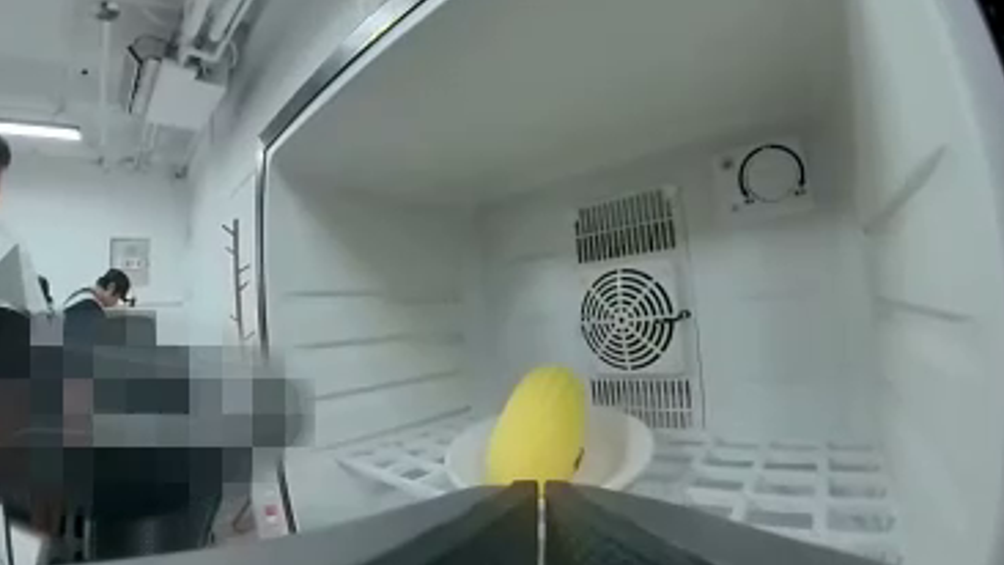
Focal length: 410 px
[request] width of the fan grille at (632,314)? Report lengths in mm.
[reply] about 80 millimetres
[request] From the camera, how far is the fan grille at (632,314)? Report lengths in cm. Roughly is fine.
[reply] about 31 centimetres
